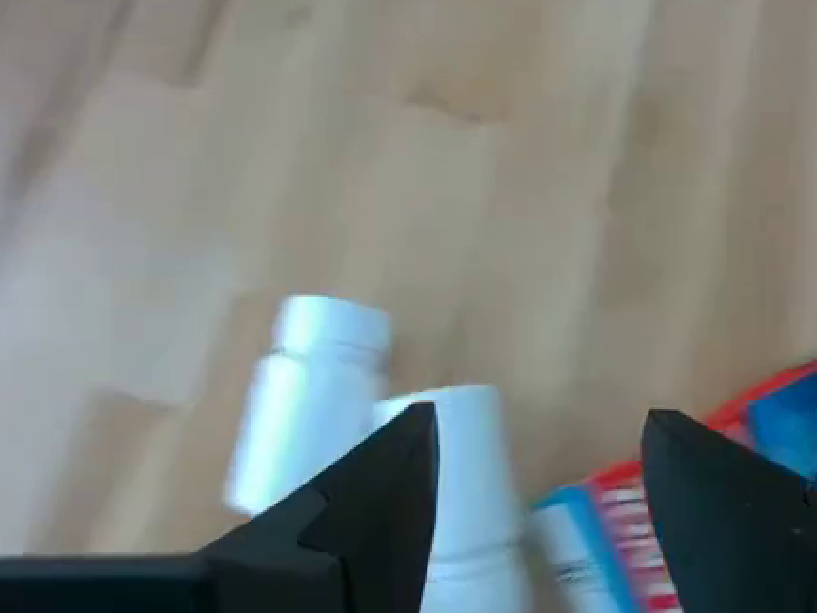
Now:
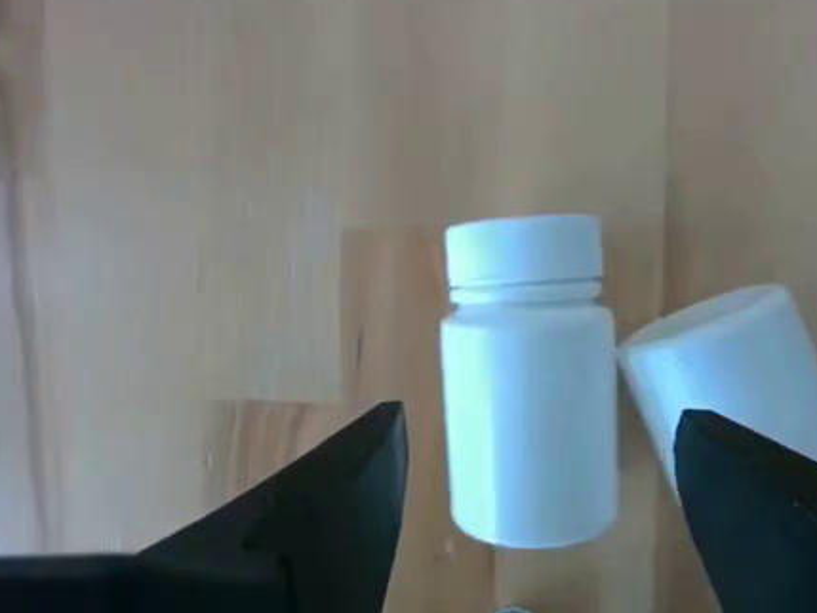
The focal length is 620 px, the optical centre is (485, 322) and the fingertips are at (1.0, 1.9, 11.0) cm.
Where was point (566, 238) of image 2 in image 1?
[369, 322]
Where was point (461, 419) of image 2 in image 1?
[267, 428]
